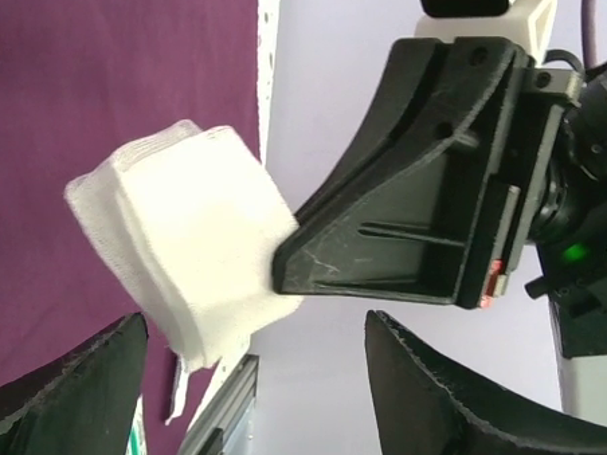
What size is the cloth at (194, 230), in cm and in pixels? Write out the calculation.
Physical span ≈ 6.6 cm
Opposite edges: (132, 142), (262, 326)
Span in pixels = sqrt((262 - 132)^2 + (326 - 142)^2) = 225 px
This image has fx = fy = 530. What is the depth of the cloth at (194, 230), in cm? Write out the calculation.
Depth = focal length * physical span / span in pixels = 530 * 6.6 / 225 = 15.5 cm
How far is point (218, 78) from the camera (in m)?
0.531
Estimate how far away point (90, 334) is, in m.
0.355
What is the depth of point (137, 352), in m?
0.138
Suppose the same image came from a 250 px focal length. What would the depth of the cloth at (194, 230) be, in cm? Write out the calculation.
Depth = focal length * physical span / span in pixels = 250 * 6.6 / 225 = 7.3 cm
